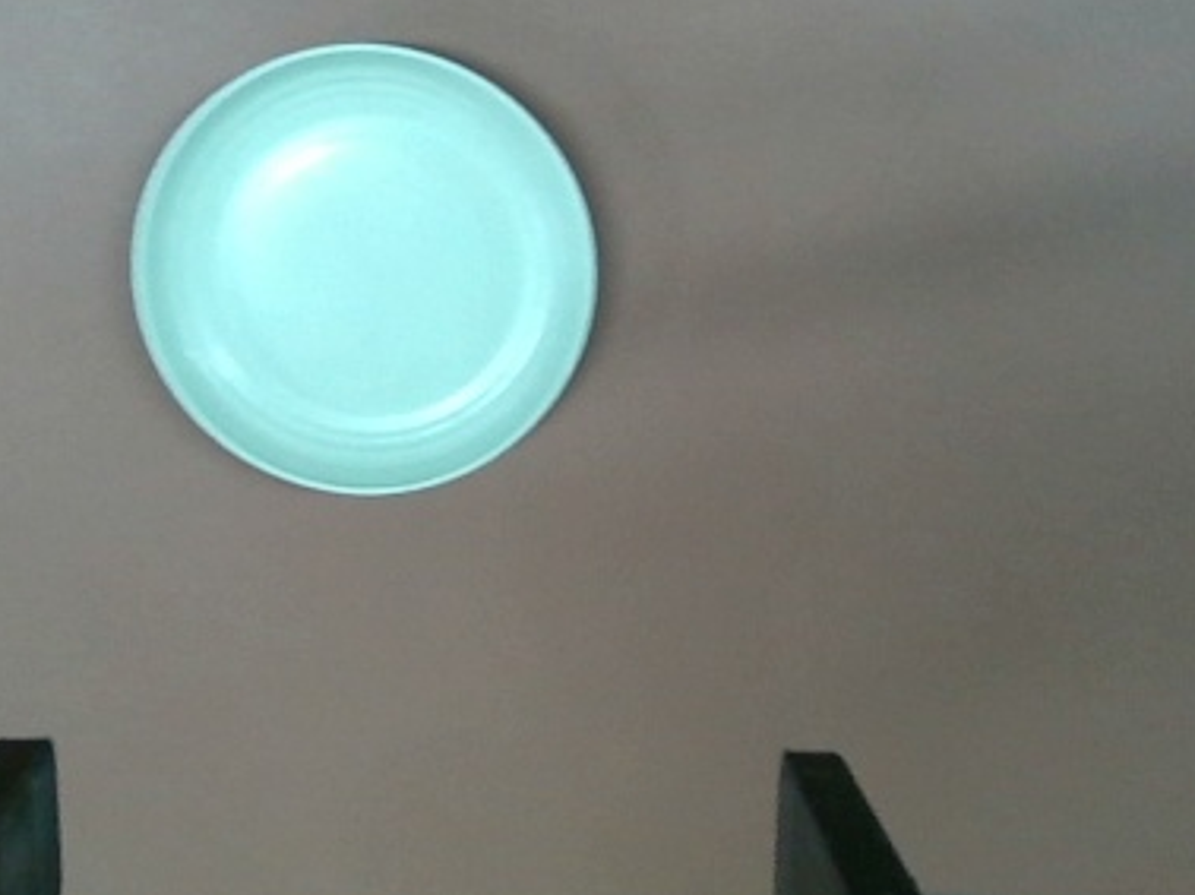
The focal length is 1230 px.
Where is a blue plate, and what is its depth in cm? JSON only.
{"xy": [365, 257], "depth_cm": 55.4}
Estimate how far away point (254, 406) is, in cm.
56.1
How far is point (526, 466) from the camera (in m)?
0.58
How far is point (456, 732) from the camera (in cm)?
61.8
